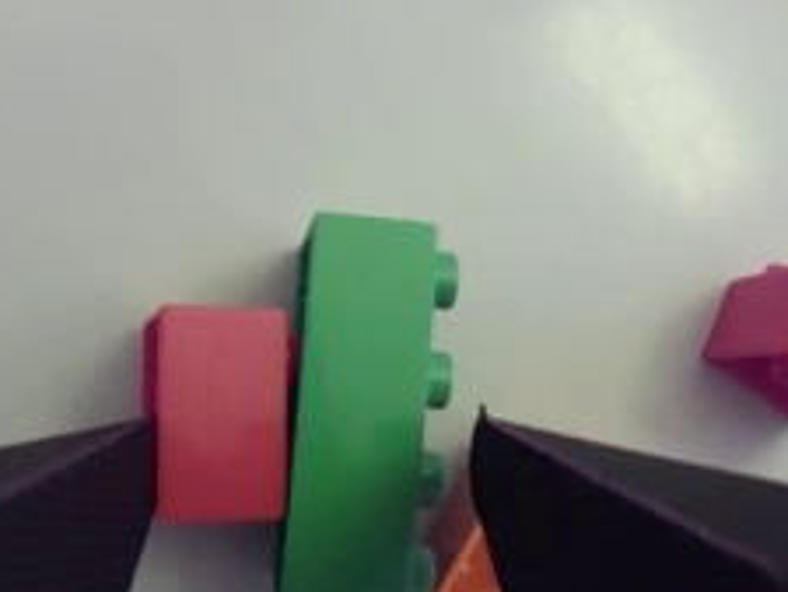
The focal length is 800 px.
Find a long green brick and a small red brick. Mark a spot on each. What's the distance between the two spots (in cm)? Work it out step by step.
Long green brick: at (355, 464), depth: about 12.5 cm
Small red brick: at (215, 408), depth: about 12.2 cm
Difference across the image: about 2.4 cm
Depth difference = 12.5 - 12.2 = 0.3 cm
Distance = sqrt(difference across the image^2 + depth difference^2) = sqrt(2.4^2 + 0.3^2) = 2.4 cm
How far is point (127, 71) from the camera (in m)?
0.152
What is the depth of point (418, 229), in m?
0.130
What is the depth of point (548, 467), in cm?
9.5
